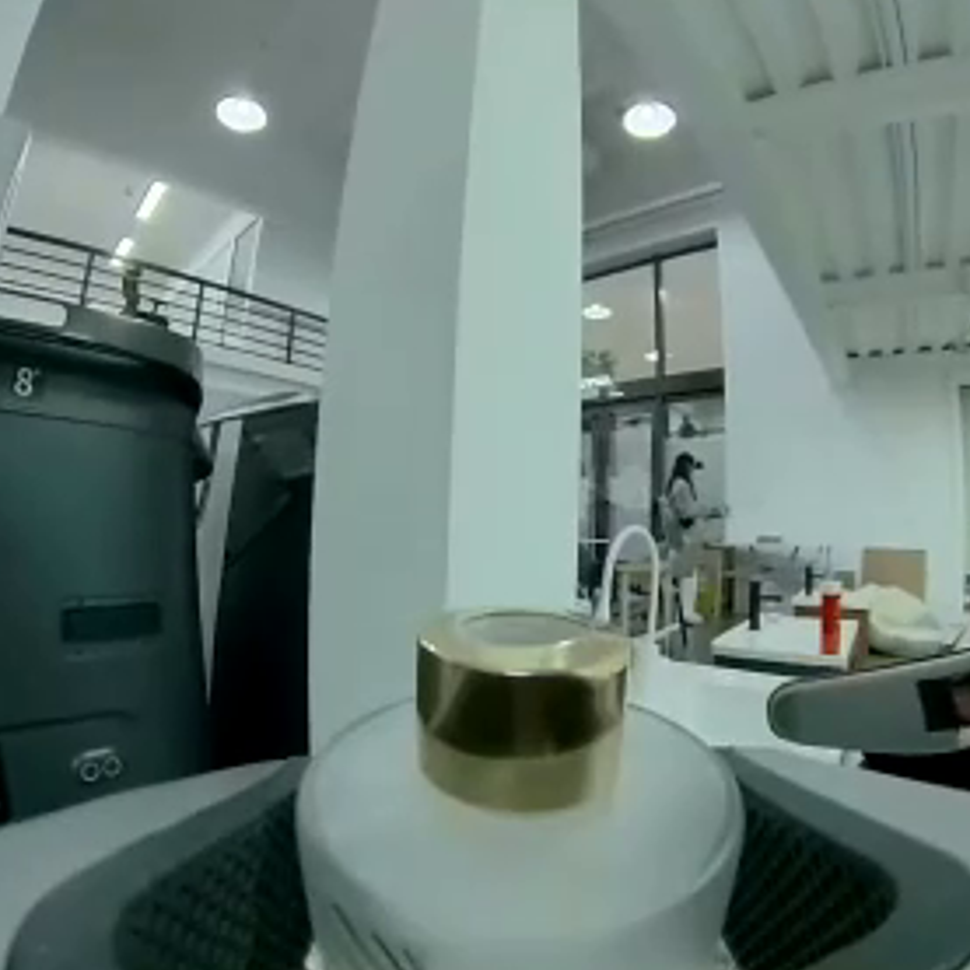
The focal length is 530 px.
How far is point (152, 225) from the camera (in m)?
4.540
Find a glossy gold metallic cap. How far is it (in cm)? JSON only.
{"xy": [520, 698], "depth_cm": 7.8}
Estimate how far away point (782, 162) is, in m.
2.124
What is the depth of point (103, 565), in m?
0.488
